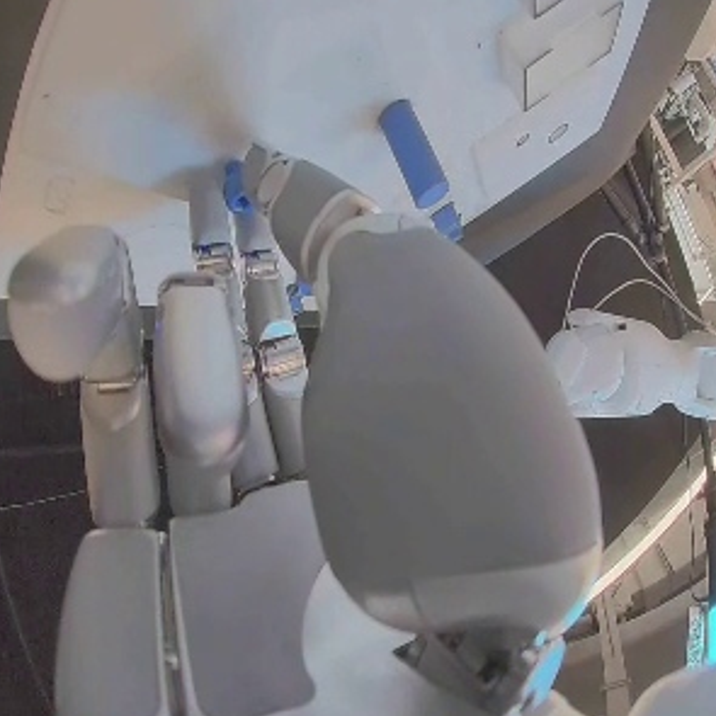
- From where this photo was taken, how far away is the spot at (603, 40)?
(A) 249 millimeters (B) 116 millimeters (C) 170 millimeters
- B
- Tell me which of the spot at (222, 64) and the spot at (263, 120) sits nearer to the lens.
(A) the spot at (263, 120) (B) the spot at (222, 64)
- B
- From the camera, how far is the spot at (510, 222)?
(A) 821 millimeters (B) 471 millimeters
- B
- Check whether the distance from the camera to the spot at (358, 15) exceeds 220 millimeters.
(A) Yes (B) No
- B
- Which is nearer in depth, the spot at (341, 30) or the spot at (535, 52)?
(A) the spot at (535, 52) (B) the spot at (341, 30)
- B
